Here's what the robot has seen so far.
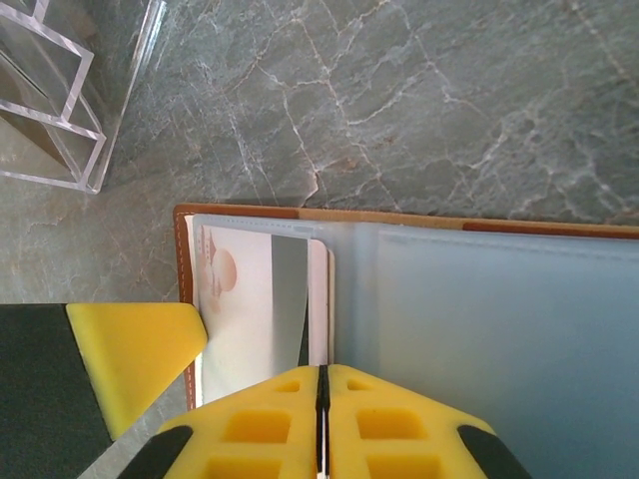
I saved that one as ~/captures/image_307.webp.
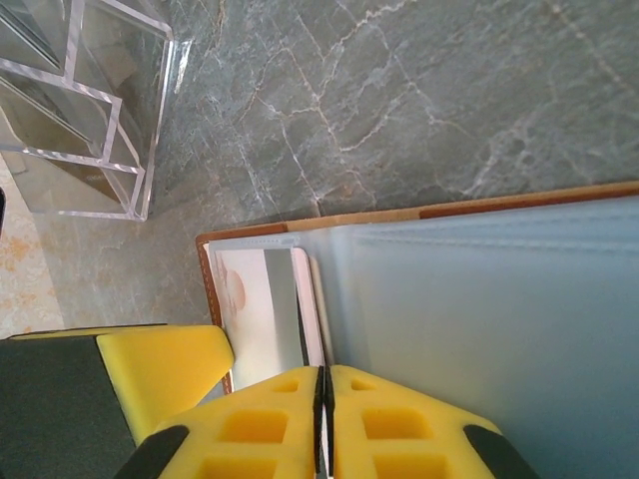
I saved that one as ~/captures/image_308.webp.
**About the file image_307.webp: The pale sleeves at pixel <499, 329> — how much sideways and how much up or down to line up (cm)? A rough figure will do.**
right by 3, up by 2

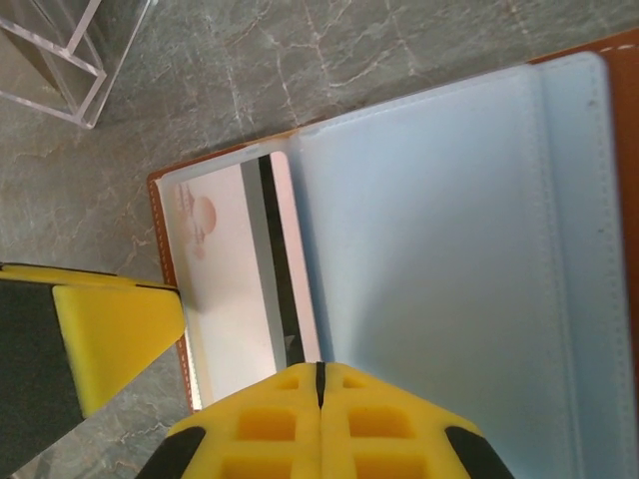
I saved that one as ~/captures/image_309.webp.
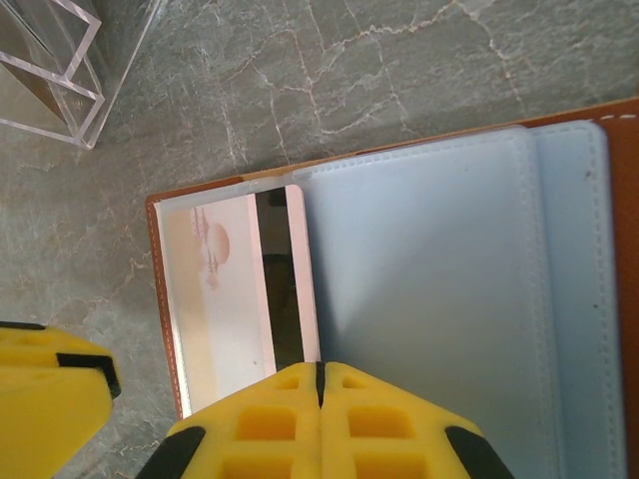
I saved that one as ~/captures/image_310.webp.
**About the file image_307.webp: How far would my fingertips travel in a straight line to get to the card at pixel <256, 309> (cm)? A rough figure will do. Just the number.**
3

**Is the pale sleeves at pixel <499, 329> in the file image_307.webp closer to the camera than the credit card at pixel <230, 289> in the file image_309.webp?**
Yes.

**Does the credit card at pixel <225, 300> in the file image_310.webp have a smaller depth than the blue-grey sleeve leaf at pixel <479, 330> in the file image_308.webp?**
No.

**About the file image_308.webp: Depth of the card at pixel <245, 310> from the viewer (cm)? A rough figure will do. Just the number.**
12

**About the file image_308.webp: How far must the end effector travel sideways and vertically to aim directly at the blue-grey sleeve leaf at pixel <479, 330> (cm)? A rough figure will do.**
right by 3, up by 3

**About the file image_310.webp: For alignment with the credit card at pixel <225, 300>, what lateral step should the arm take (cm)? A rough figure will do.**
left by 3

